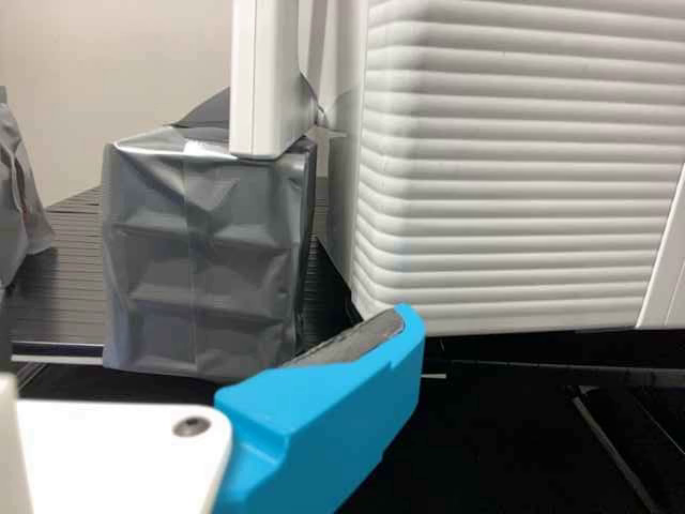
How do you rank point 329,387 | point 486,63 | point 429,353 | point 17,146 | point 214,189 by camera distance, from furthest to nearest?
point 17,146 > point 429,353 > point 214,189 > point 486,63 > point 329,387

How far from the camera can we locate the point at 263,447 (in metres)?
0.066

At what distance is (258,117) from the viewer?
0.183 metres

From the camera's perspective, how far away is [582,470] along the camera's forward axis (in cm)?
33.9

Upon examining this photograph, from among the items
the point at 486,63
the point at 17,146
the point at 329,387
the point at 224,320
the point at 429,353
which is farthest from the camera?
the point at 17,146

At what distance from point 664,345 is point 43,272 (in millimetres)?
417

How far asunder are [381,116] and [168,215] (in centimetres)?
10.0

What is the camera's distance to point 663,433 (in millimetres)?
370

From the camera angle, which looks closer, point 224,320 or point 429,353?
point 224,320

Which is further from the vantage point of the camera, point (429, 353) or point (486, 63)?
point (429, 353)

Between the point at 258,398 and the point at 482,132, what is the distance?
14.1cm

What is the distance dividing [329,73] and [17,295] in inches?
9.94

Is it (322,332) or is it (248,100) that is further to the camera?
(322,332)

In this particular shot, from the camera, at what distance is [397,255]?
190 millimetres

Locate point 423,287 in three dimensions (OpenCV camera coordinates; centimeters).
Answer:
(3.4, 1.3, 19.5)

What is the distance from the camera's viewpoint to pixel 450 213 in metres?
0.186

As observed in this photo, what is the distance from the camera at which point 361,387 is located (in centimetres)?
8.0

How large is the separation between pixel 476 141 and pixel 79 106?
657 millimetres

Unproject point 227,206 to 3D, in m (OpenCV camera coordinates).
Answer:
(-0.049, -0.022, 0.201)

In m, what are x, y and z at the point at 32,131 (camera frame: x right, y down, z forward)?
(-0.443, -0.182, 0.678)

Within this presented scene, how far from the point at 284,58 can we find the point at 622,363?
238 mm

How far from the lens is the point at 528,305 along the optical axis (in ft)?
0.663

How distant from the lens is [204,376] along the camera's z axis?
0.771 ft
